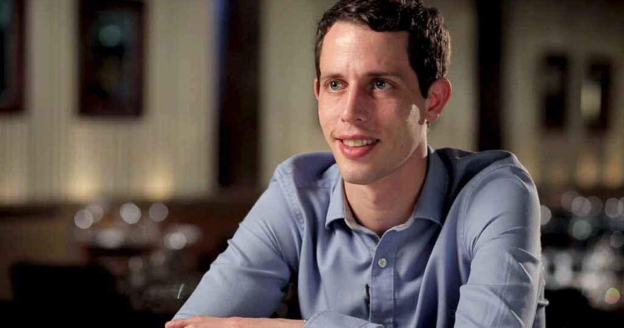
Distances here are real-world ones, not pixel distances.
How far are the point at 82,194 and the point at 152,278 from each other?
303 centimetres

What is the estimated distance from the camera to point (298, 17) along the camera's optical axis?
28.4ft

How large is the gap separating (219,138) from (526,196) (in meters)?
6.63

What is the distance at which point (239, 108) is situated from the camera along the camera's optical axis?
803 cm

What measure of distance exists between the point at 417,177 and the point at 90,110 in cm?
591

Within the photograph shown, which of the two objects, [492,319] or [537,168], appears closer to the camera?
[492,319]

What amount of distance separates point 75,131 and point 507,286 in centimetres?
610

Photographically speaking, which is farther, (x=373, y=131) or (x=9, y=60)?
(x=9, y=60)

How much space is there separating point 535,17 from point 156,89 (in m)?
5.99

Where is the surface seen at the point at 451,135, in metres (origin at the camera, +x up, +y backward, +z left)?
(0.37, -10.35, -1.77)

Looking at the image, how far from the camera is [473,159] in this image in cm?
162

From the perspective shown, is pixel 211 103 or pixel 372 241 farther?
pixel 211 103

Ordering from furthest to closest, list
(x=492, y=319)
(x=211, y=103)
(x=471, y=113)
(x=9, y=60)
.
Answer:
(x=471, y=113)
(x=211, y=103)
(x=9, y=60)
(x=492, y=319)

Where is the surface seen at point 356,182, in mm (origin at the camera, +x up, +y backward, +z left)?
(-33, -1470, -81)

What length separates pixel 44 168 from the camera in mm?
6797

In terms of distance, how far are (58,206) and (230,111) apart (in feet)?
6.77

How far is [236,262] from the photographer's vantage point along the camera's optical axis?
165cm

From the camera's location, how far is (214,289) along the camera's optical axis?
1.63m

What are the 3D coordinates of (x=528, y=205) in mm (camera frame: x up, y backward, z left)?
(-75, -1468, -390)

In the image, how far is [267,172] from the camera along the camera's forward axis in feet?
27.4

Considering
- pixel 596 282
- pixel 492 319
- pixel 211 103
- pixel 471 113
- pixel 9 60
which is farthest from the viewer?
pixel 471 113

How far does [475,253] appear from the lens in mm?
1456

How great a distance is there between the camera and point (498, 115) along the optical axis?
34.7 ft
